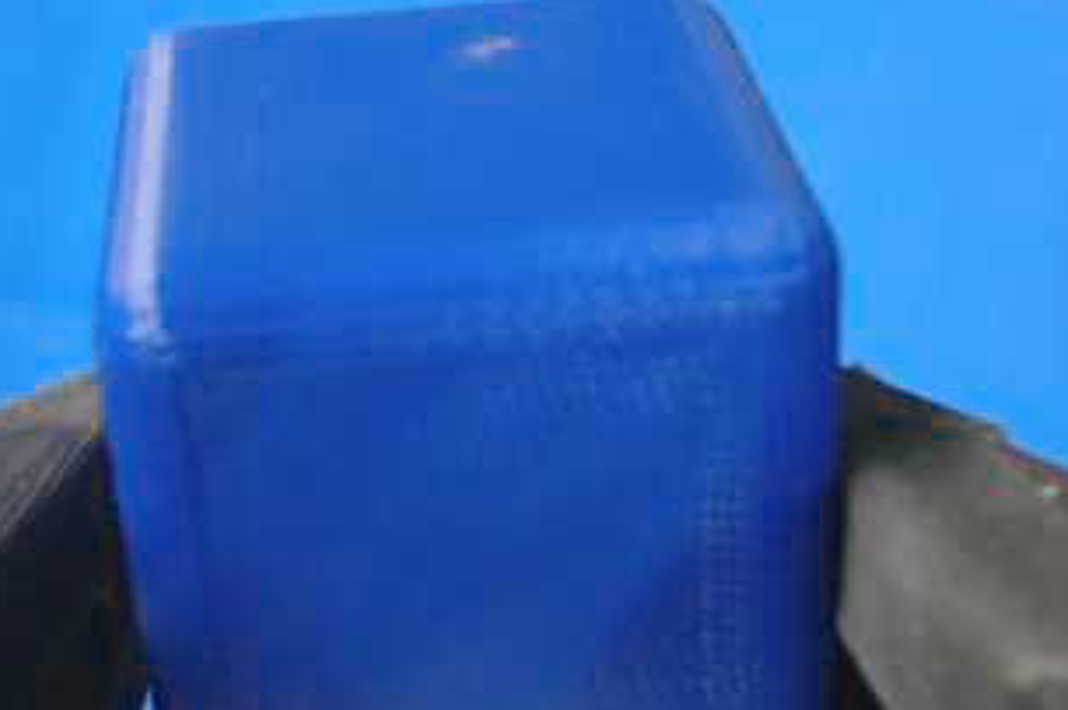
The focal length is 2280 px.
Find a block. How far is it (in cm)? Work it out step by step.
Location: (467, 396)
Opposite edges: (111, 443), (839, 374)
Size in the image = √((839 − 111)² + (443 − 374)²) = 731 px
Physical size ≈ 3.8 cm
Depth = focal length × physical size / size in the image = 2280 × 3.8 / 731 = 11.9 cm
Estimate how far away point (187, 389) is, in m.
0.112
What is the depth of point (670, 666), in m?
0.124
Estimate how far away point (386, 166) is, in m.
0.121
